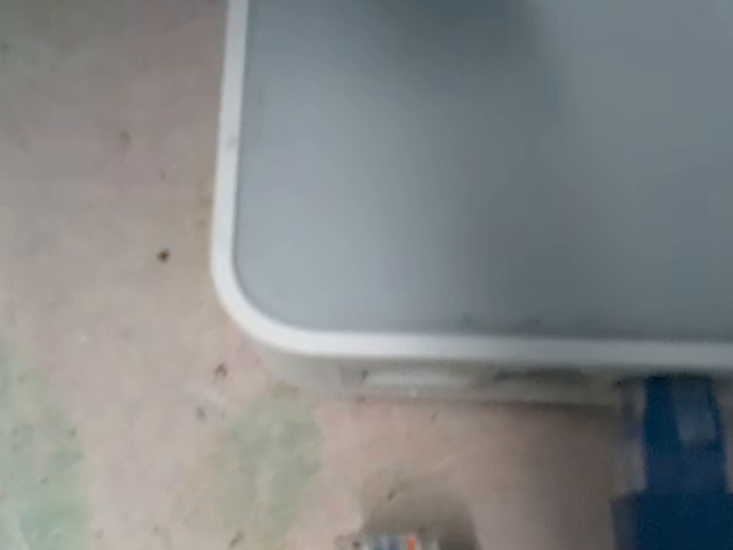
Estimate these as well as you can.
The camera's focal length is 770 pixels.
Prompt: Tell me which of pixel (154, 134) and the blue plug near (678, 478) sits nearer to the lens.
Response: the blue plug near (678, 478)

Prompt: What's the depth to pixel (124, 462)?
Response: 3.9 inches

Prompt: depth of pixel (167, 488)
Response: 3.9 inches

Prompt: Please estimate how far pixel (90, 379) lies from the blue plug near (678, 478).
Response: 2.9 inches

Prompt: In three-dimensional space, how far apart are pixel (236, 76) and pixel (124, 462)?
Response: 1.9 inches

